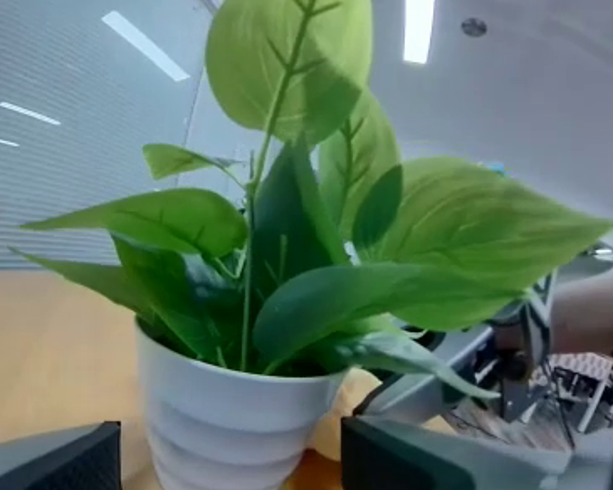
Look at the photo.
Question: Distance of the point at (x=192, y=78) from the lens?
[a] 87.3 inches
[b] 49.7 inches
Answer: b

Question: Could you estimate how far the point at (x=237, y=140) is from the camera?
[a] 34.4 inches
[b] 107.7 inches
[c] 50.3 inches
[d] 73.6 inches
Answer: d

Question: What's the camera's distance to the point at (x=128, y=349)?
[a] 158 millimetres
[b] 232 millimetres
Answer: b

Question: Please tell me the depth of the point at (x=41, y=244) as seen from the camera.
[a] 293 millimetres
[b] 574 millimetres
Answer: b

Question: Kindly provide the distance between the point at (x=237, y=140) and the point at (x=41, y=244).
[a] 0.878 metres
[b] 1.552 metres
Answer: b

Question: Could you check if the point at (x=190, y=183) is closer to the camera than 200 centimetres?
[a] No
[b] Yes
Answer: b

